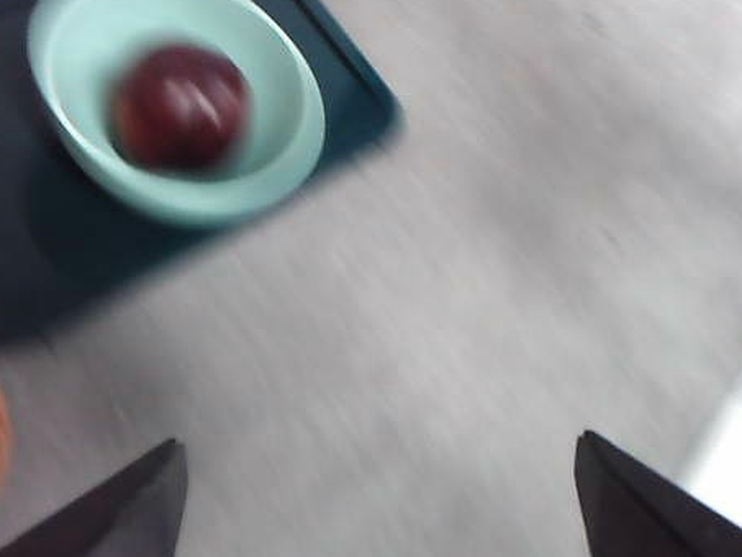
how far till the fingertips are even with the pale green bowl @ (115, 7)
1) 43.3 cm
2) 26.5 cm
2
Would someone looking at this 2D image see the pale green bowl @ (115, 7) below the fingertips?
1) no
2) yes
1
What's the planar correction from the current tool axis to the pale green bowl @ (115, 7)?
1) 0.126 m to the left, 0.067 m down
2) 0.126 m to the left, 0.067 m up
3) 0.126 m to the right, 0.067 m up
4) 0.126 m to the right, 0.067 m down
2
